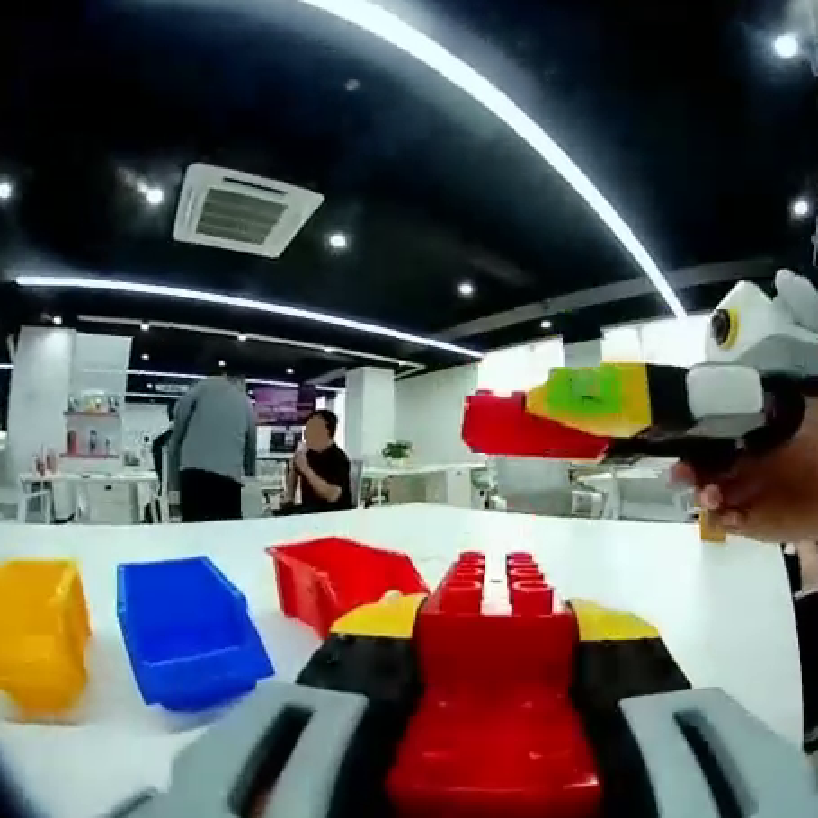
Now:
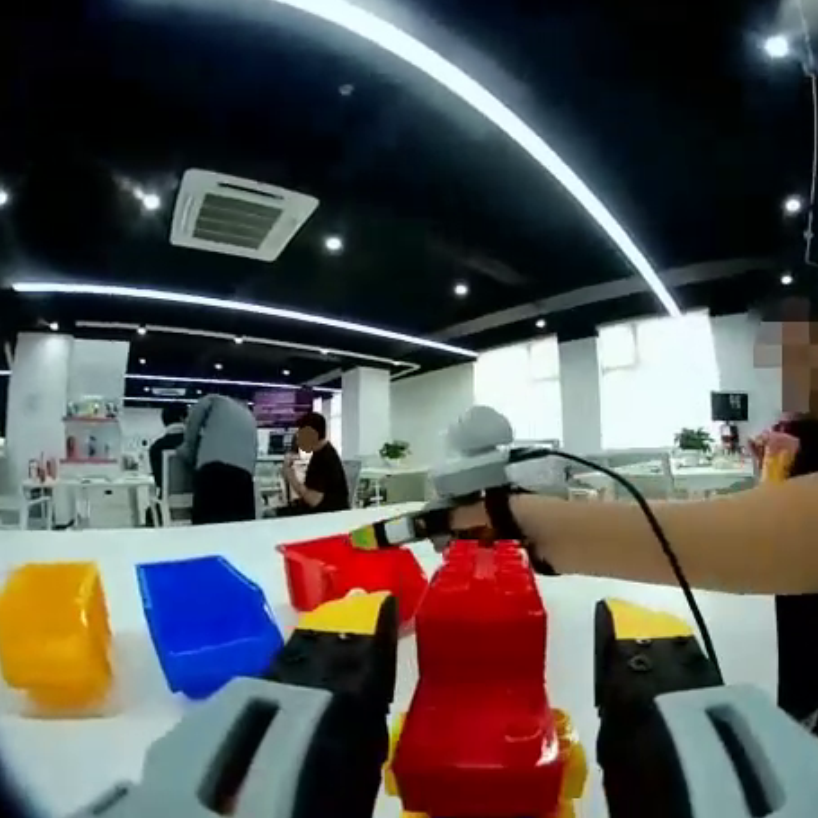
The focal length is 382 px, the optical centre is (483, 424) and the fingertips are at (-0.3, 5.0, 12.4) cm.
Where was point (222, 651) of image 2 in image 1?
[201, 661]
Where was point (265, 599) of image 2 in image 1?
[247, 605]
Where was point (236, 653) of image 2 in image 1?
[216, 663]
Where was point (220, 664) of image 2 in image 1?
[199, 674]
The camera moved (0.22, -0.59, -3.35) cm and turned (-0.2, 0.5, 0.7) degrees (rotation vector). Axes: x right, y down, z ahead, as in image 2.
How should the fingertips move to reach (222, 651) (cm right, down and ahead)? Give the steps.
Match in image 1: (201, 661)
Lens distortion: too large to triangulate
Depth by eye ≈ 20.0 cm
Right of the camera ≈ -19.9 cm
Down from the camera ≈ 17.3 cm
From the fingertips = (right, down, depth) − fingertips = (-19.9, 17.3, 20.0) − (-0.3, 5.0, 12.4) = (-19.6, 12.3, 7.6) cm
Would closing now pinch that exact spot? no
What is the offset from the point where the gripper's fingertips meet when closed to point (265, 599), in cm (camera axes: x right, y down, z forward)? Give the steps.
Match in image 1: (247, 605)
Lens distortion: too large to triangulate
Depth by eye ≈ 26.3 cm
Right of the camera ≈ -18.7 cm
Down from the camera ≈ 15.0 cm
From the fingertips = (right, down, depth) − fingertips = (-18.7, 15.0, 26.3) − (-0.3, 5.0, 12.4) = (-18.4, 10.0, 13.9) cm
Would closing now pinch that exact spot? no
